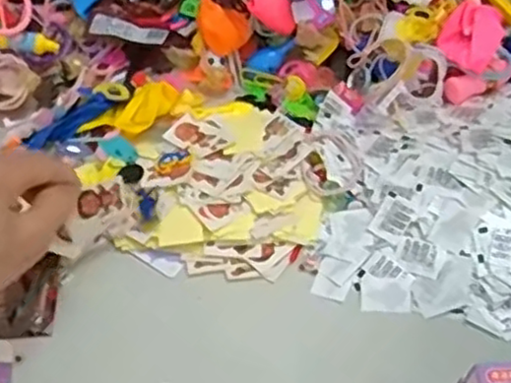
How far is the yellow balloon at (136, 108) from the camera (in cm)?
53.3
